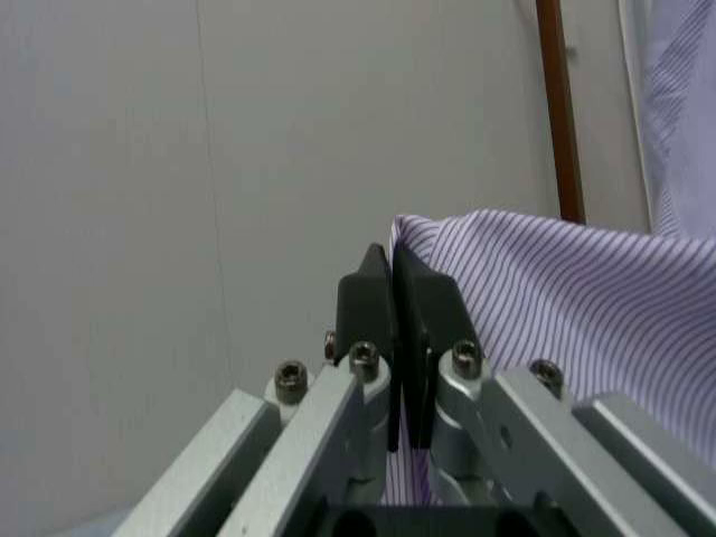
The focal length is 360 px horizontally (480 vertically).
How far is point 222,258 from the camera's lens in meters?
0.51

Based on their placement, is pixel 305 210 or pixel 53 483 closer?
pixel 53 483

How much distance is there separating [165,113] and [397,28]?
1.568 ft

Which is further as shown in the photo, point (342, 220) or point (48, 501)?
point (342, 220)

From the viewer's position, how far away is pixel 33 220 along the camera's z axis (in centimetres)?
42.7

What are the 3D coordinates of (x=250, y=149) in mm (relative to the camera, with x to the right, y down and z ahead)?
(-159, -137, 548)

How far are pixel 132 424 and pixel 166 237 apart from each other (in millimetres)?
183

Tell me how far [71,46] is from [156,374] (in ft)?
1.08

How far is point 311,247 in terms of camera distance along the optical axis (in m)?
0.57

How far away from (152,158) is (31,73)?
14.4cm

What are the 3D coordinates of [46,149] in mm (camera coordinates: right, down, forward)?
(-376, -110, 438)

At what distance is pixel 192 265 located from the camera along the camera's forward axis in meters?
0.49

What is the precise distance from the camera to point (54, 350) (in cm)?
42.7

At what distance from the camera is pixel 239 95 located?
54.8 centimetres

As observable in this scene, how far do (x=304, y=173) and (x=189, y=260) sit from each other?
0.20 m

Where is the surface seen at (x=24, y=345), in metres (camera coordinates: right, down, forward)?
(-0.383, 0.065, 0.417)

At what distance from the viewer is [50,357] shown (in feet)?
1.39

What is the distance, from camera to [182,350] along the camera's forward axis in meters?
0.48

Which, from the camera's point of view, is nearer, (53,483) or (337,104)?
(53,483)

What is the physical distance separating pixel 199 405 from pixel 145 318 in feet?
0.36

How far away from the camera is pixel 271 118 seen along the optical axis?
56.5 centimetres
